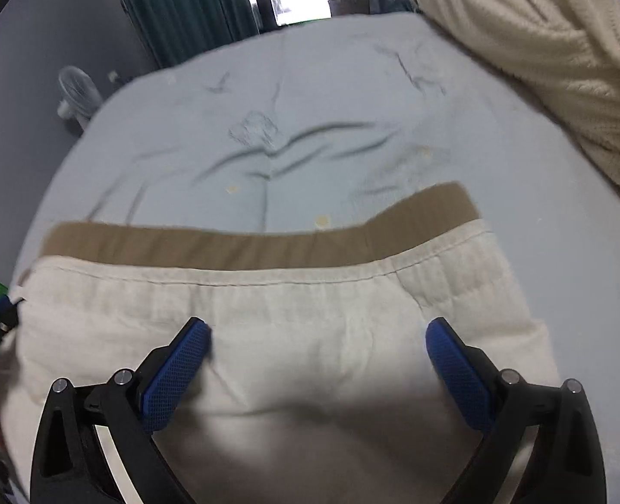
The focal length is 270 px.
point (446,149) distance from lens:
0.228 m.
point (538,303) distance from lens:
0.144 m.
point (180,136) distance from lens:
0.320 m.
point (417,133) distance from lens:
0.241 m.
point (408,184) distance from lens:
0.212 m.
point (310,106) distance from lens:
0.298 m.
